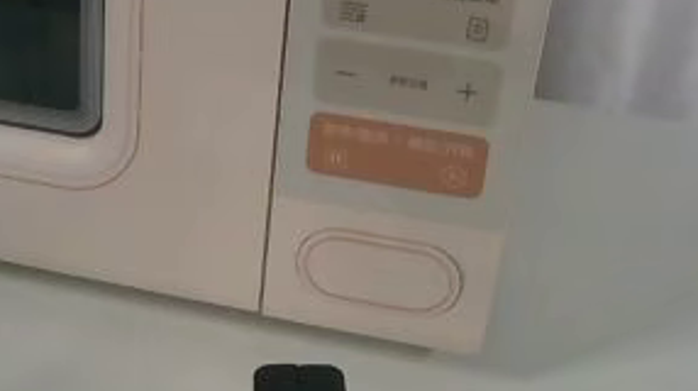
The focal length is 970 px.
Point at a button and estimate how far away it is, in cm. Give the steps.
Location: (384, 76)
Endpoints: (317, 68), (496, 95)
Size in pixels = sqrt((496 - 317)**2 + (95 - 68)**2) = 181 px
Real size ~ 5.7 cm
Distance from the camera = focal length * real size / size in pixels = 970 * 5.7 / 181 = 30.5 cm
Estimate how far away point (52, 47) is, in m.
0.34
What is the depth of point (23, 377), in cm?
33.4
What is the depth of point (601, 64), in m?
0.65
